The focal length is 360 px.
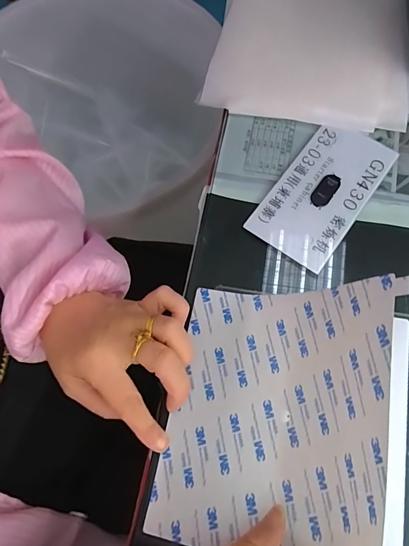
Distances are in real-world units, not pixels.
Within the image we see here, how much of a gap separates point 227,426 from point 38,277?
184 mm

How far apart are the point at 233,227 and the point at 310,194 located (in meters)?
0.078

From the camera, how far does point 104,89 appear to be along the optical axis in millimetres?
891

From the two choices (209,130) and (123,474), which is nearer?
(123,474)

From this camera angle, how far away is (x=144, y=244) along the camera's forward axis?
60.3cm

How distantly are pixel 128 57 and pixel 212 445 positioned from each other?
83.5 centimetres

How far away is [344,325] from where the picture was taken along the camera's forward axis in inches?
8.77

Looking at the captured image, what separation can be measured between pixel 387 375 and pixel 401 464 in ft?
0.383

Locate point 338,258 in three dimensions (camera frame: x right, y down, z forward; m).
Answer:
(0.124, -0.013, 0.312)

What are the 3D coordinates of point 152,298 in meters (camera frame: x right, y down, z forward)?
(-0.036, 0.020, 0.286)

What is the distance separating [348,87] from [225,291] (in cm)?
25.8

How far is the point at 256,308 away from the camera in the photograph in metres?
0.293

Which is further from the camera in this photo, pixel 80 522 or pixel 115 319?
pixel 80 522

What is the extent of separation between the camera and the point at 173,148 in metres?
0.876

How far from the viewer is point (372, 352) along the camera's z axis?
192 mm

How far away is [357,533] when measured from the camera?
0.179m

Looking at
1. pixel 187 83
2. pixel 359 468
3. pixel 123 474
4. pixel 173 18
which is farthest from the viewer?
pixel 187 83

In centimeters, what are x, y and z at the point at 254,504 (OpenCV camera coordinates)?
(3.5, 15.4, 23.6)

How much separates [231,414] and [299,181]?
21.3 centimetres

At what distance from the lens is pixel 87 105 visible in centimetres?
84.1

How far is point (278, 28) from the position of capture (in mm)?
412

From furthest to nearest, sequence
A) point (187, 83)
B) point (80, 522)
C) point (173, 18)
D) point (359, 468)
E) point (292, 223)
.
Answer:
point (187, 83) → point (173, 18) → point (80, 522) → point (292, 223) → point (359, 468)
